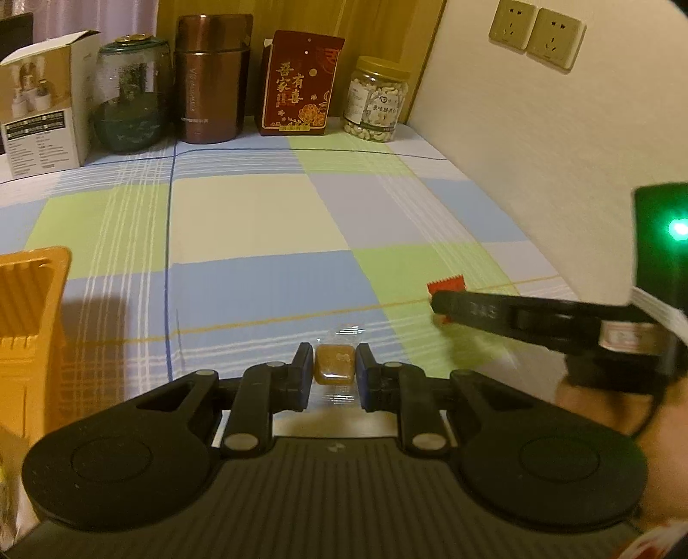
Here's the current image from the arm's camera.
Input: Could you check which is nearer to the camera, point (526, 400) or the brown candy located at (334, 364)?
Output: That would be point (526, 400).
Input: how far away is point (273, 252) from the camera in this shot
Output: Depth: 11.5 in.
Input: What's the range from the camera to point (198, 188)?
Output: Roughly 13.3 in.
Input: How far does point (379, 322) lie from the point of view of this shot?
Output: It's roughly 10.2 in from the lens.
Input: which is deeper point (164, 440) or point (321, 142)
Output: Farther: point (321, 142)
